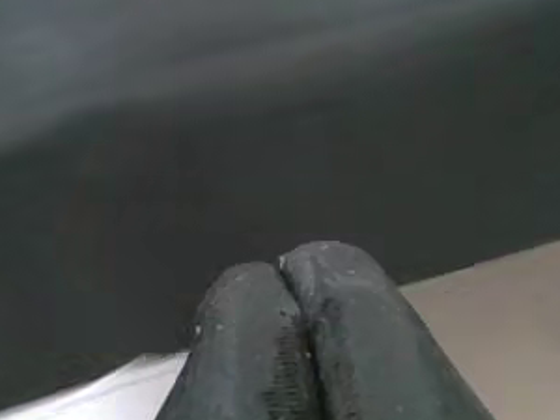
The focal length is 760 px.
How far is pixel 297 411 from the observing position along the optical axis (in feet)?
0.216

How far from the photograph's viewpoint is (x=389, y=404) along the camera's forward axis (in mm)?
65

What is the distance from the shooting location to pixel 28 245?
8.05 inches

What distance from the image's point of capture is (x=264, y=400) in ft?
0.216

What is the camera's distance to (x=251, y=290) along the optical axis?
0.081 metres

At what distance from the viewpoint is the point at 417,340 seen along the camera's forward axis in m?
0.072

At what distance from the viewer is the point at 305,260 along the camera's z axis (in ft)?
0.294

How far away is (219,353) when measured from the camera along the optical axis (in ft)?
0.231
